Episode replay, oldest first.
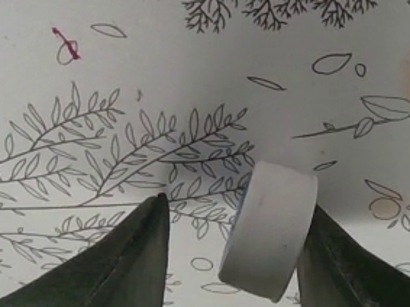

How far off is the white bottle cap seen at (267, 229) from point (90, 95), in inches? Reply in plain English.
The vector from point (90, 95) to the white bottle cap seen at (267, 229) has a length of 2.1 inches.
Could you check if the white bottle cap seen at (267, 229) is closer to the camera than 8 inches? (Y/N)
Y.
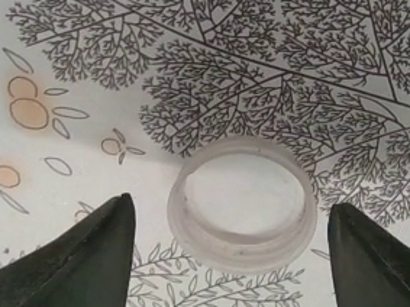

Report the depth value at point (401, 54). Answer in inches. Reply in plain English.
The camera is separated from point (401, 54) by 5.5 inches.
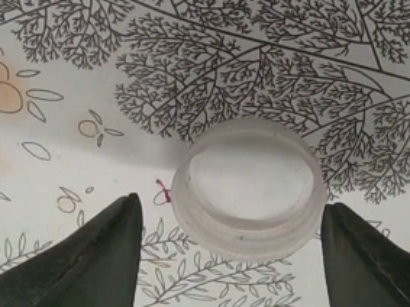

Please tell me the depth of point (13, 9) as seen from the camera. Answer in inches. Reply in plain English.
From the lens, point (13, 9) is about 5.7 inches away.
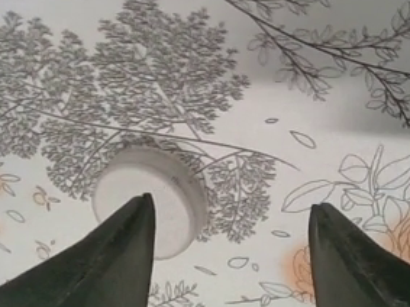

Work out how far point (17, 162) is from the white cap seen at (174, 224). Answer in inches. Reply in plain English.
The 3D distance between point (17, 162) and the white cap seen at (174, 224) comes to 2.9 inches.
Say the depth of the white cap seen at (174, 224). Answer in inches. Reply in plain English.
The distance between the lens and the white cap seen at (174, 224) is 7.7 inches.
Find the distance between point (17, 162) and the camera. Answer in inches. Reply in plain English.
Point (17, 162) appears at a camera distance of 8.9 inches.
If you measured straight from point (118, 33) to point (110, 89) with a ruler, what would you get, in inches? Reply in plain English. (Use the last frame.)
The distance of point (118, 33) from point (110, 89) is about 0.8 inches.
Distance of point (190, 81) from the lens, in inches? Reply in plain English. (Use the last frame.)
The range from the camera to point (190, 81) is 7.1 inches.
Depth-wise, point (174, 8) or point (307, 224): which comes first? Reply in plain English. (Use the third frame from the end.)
Of the two, point (174, 8) and point (307, 224), the one nearest the camera is point (174, 8).
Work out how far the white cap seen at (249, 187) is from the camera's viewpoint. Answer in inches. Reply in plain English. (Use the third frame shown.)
The camera depth at the white cap seen at (249, 187) is 6.3 inches.
